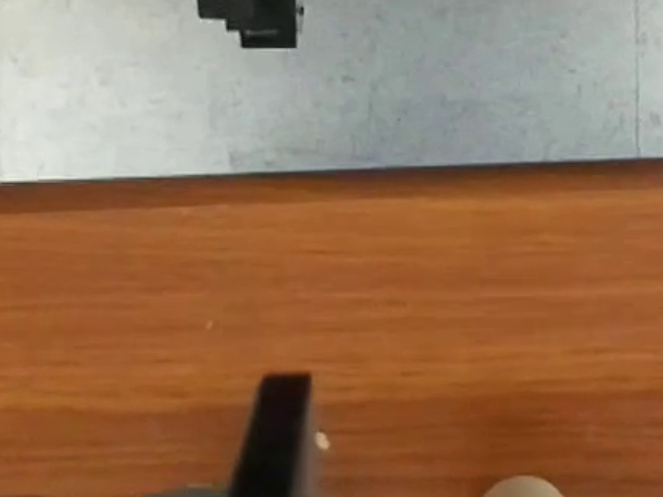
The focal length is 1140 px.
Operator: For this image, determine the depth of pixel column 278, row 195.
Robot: 343 mm.
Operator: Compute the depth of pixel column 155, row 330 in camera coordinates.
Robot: 348 mm.
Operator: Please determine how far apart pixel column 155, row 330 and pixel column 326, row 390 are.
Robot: 54 mm.
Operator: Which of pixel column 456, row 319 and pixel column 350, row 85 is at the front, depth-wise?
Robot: Pixel column 456, row 319.
